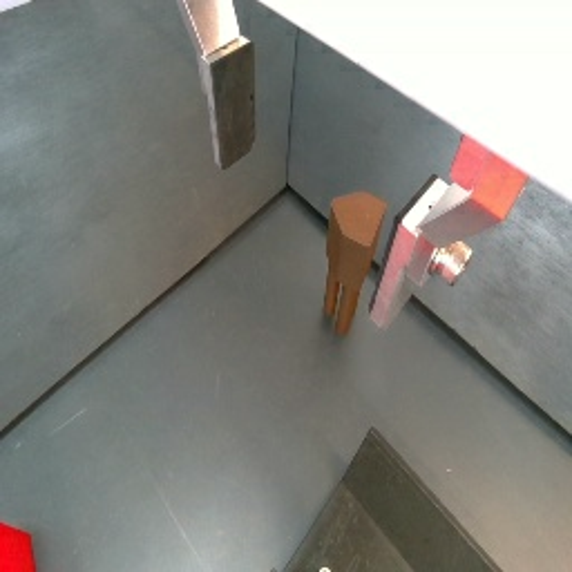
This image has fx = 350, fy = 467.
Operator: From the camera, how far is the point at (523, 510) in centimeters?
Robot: 25.8 cm.
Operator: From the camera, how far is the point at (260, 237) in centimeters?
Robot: 38.3 cm.
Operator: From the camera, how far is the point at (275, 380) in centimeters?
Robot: 30.7 cm.
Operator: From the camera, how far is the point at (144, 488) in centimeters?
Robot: 26.5 cm.
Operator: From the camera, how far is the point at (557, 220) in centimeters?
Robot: 28.1 cm.
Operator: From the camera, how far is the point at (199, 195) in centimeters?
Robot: 35.5 cm.
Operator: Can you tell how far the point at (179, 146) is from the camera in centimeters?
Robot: 34.2 cm.
